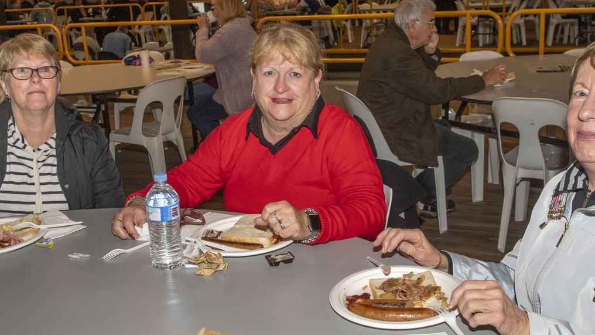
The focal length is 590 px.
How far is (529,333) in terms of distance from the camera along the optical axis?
3.70 feet

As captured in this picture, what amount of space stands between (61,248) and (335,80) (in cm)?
671

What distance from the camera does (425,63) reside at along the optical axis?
4154mm

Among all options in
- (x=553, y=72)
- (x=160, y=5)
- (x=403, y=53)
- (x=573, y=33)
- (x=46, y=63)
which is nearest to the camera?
(x=46, y=63)

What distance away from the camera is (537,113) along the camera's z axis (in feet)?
10.4

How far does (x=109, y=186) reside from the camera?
2267mm

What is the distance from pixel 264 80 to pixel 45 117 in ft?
2.89

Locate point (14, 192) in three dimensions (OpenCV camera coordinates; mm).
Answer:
(-1019, 90, 2162)

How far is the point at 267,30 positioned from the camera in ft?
6.63

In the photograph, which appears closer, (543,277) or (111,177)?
(543,277)

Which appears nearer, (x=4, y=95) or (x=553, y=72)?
(x=4, y=95)

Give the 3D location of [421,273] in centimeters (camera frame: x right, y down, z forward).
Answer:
(28, 24, 134)

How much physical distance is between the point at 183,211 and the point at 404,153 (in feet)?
7.07

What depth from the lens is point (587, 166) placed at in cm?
132

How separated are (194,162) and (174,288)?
2.60ft

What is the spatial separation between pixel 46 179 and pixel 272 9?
996 centimetres

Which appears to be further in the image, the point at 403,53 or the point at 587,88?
the point at 403,53

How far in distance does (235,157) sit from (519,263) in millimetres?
1013

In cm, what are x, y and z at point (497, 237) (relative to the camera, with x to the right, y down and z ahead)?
(126, 44, 369)

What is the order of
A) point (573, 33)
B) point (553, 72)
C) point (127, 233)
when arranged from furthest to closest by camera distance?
point (573, 33), point (553, 72), point (127, 233)

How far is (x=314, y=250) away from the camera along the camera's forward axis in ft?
5.02

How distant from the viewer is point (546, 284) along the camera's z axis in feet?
4.27

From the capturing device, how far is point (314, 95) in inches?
79.8
